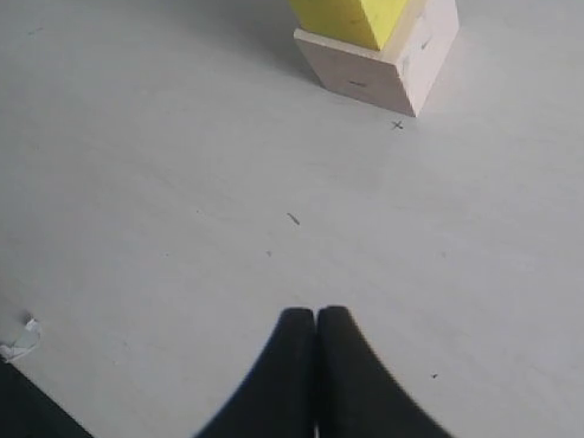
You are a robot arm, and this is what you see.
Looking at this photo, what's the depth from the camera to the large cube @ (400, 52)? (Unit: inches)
~14.3 inches.

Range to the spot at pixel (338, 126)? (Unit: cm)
~45.8 centimeters.

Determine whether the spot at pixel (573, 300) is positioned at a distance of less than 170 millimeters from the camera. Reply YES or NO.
NO.

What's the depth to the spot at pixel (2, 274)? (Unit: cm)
~54.8 centimeters.

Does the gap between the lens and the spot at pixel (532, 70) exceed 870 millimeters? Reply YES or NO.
NO.

